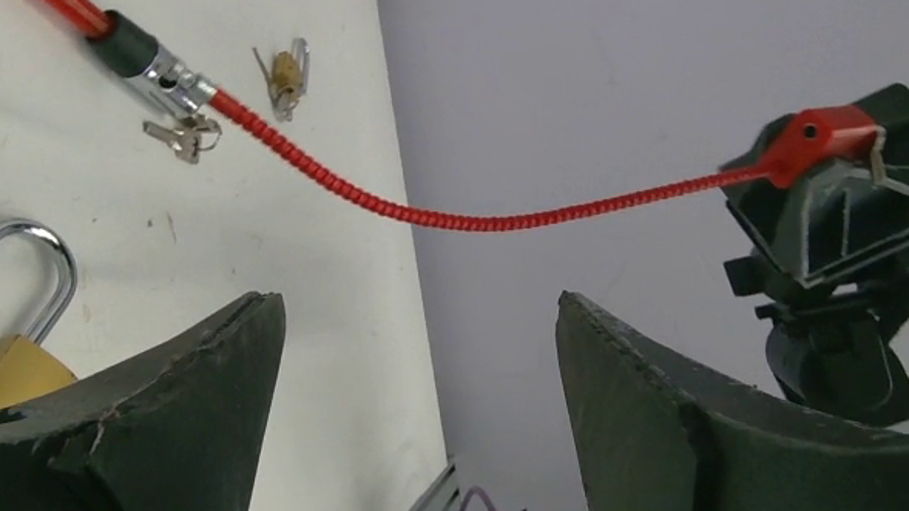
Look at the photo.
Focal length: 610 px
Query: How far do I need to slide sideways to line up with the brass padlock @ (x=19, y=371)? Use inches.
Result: left: 5.0 in
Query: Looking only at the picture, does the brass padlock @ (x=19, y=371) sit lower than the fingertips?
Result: yes
